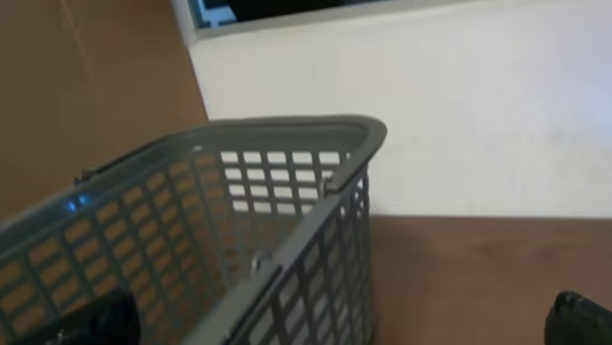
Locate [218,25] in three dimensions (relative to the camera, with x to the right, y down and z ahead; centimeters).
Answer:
(-16.3, -27.7, 81.6)

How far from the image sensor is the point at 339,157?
0.480 metres

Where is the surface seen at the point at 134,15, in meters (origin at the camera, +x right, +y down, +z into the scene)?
(-0.269, -0.247, 0.688)

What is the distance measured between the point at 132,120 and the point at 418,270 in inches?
19.58

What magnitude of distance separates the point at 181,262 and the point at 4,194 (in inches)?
8.32

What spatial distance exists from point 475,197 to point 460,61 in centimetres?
24.0

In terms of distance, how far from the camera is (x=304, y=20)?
0.727m

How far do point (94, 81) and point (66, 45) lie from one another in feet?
0.188

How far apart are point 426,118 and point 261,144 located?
1.050ft

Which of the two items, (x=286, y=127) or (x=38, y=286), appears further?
(x=286, y=127)

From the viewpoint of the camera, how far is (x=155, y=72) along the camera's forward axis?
732 millimetres

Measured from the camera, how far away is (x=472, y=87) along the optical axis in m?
0.657

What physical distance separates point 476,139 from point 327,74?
0.900 feet

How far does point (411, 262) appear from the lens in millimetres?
666

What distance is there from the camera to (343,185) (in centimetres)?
33.1

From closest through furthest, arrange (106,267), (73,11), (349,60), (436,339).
1. (106,267)
2. (436,339)
3. (73,11)
4. (349,60)

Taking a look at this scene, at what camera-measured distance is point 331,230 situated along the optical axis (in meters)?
0.345

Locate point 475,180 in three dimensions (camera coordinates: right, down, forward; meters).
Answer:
(0.291, 0.014, 0.719)

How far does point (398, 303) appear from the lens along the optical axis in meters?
0.589

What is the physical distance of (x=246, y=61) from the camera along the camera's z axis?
783 millimetres

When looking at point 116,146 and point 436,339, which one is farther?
point 116,146

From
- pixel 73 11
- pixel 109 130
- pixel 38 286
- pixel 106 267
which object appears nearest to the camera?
pixel 38 286

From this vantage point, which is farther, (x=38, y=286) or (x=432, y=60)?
(x=432, y=60)
